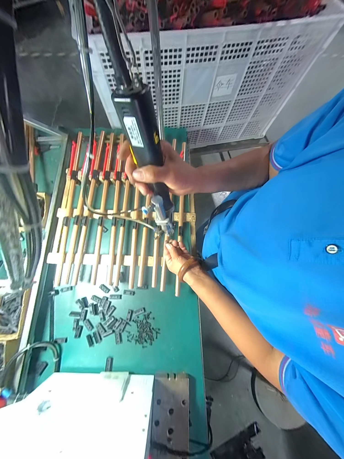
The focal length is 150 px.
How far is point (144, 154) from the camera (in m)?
0.244
